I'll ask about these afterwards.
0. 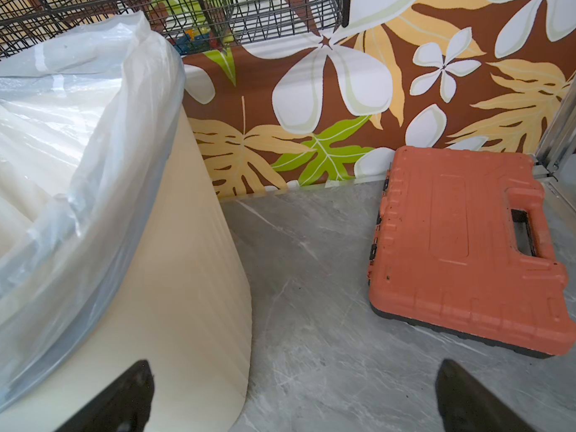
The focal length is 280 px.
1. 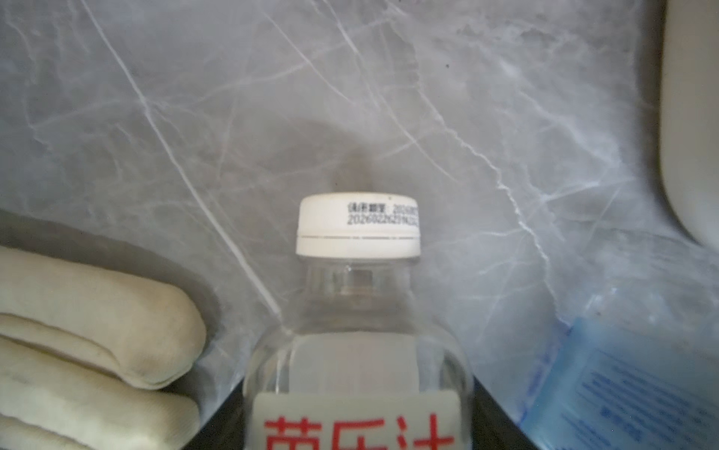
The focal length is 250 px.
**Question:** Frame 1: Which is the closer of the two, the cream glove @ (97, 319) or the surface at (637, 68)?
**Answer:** the cream glove @ (97, 319)

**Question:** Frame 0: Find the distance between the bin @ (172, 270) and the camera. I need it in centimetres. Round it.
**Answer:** 17 cm

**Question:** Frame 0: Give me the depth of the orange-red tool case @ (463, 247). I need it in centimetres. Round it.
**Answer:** 33 cm

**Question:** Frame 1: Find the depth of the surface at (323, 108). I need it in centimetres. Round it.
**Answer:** 11 cm

